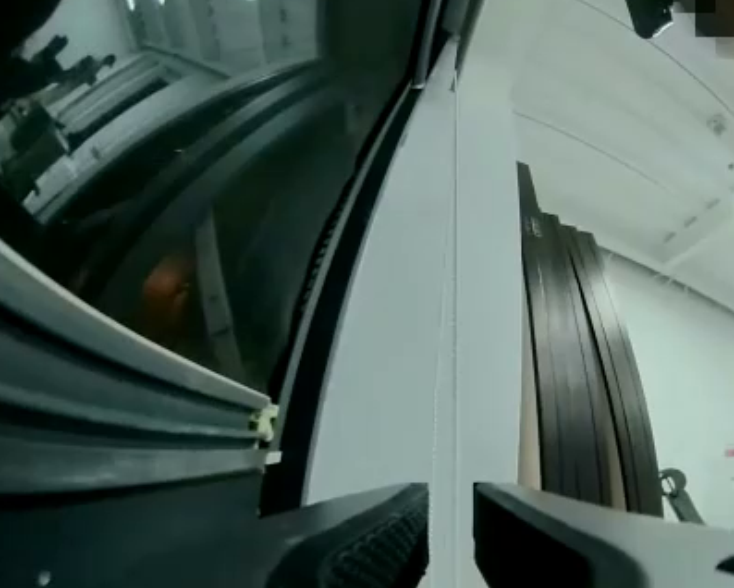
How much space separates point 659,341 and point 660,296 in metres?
0.50

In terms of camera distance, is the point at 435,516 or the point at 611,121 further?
the point at 611,121

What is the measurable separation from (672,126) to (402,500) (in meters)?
2.15

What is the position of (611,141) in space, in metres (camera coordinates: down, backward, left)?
(-1.015, -1.197, -1.363)

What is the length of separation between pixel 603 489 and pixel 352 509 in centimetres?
64.3

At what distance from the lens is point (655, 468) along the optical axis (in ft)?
1.10

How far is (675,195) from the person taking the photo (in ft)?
3.87

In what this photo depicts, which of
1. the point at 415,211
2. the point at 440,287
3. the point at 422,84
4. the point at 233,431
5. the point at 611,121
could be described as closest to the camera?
the point at 233,431

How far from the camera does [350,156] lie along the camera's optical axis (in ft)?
1.26

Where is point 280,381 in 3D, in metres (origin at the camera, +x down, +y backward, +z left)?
(0.080, -0.260, 0.084)

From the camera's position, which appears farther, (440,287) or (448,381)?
(440,287)

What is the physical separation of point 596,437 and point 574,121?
1.71 metres

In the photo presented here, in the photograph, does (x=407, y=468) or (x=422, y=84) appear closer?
(x=407, y=468)

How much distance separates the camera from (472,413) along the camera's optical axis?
0.991 feet

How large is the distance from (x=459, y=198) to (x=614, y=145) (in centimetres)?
166.2

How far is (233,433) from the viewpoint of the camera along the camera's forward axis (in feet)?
0.60

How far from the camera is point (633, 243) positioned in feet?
5.32

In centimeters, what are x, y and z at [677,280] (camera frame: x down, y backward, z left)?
(-27.2, -153.8, -271.2)

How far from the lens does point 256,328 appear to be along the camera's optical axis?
0.23 meters

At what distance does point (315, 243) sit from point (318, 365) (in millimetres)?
134

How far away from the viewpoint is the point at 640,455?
36.0 cm

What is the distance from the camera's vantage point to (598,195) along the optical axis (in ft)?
4.93

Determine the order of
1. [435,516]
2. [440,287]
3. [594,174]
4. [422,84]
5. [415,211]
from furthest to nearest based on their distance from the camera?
[594,174] > [422,84] > [415,211] > [440,287] > [435,516]
